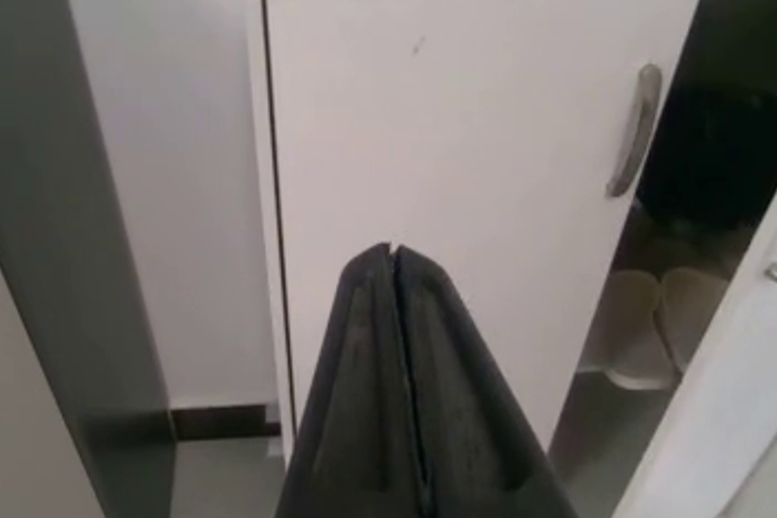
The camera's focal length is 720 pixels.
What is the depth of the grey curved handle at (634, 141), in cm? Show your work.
Actual size ~ 8.4 cm
Edges: (620, 195), (655, 67)
Size in pixels = sqrt((655 - 620)**2 + (195 - 67)**2) = 133 px
Distance from the camera = focal length * actual size / size in pixels = 720 * 8.4 / 133 = 45.5 cm
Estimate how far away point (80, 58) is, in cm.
64.4
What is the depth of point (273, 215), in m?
0.464
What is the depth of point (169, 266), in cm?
81.5
